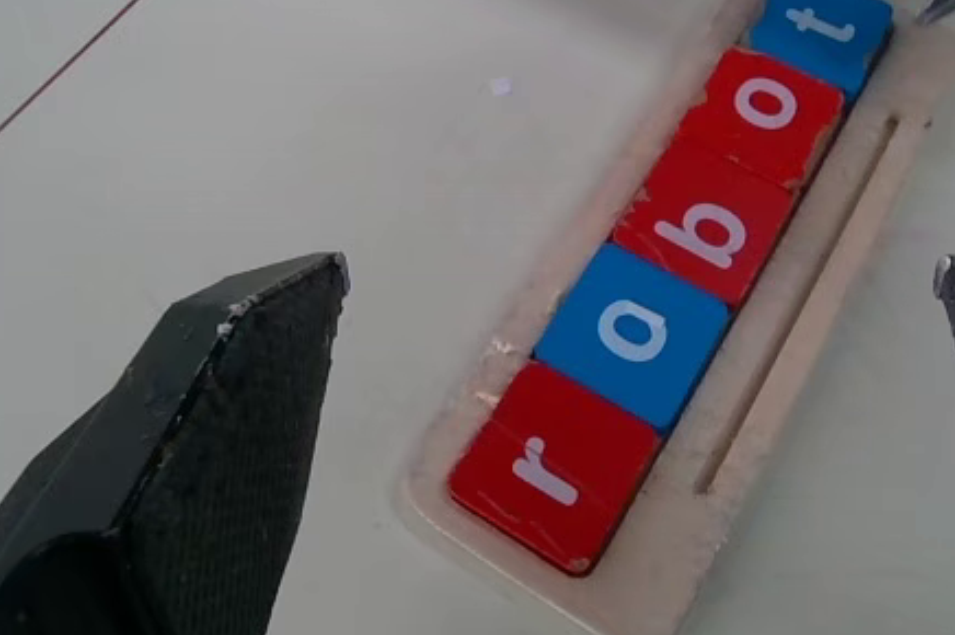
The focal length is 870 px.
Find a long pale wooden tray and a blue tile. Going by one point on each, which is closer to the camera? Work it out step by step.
Long pale wooden tray: at (636, 596), depth: about 16.1 cm
Blue tile: at (636, 333), depth: about 18.1 cm
Comparison: 16.1 < 18.1
Closer to the camera: long pale wooden tray
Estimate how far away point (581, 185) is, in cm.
19.9
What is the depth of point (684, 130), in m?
0.204
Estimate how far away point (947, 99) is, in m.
0.213
